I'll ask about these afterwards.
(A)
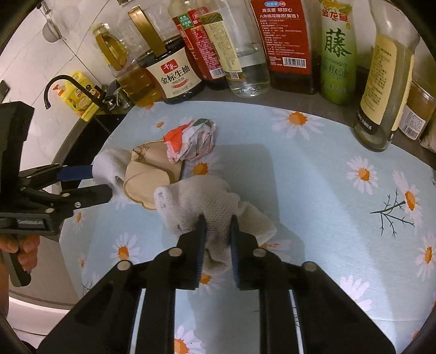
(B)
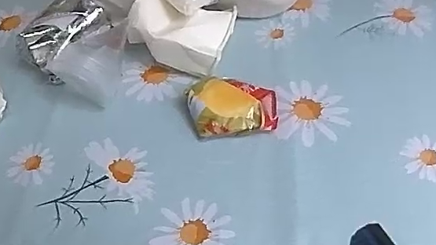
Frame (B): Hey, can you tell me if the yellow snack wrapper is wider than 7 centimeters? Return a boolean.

False

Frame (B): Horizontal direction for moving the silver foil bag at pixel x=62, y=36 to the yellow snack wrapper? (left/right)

Right

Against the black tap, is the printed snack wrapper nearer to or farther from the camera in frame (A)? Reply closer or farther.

Closer

